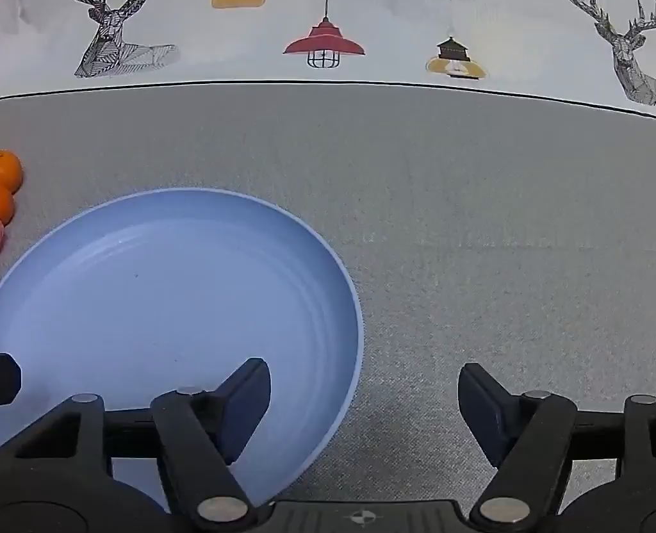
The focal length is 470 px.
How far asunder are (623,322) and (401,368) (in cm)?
14.0

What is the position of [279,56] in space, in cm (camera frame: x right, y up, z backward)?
(-5.1, 21.1, -45.3)

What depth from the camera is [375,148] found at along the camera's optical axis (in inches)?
13.96

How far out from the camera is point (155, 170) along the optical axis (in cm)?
33.4

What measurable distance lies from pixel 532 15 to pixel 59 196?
20.41 inches

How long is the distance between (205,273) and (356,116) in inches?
7.83

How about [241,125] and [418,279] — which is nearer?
[418,279]

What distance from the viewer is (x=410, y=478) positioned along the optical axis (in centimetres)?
19.0

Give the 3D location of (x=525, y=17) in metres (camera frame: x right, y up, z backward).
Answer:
(0.224, 0.288, -0.467)

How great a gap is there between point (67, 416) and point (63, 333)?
6.94 inches

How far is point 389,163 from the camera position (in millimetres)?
342

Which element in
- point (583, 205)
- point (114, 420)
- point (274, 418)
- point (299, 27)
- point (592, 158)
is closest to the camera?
point (114, 420)

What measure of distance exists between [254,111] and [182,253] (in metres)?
0.174

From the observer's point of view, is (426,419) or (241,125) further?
(241,125)

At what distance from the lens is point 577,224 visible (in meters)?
0.303

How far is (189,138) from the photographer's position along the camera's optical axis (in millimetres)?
362

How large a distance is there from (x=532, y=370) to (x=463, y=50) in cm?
37.7

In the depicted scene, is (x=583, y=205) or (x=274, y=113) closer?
(x=583, y=205)

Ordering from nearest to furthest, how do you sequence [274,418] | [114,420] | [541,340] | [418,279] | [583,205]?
[114,420] < [274,418] < [541,340] < [418,279] < [583,205]

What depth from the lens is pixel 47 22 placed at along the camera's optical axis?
0.478 metres

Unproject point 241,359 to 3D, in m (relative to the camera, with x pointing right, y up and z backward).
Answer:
(-0.042, -0.044, -0.227)

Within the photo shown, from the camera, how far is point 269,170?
1.096ft

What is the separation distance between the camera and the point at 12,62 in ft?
1.490
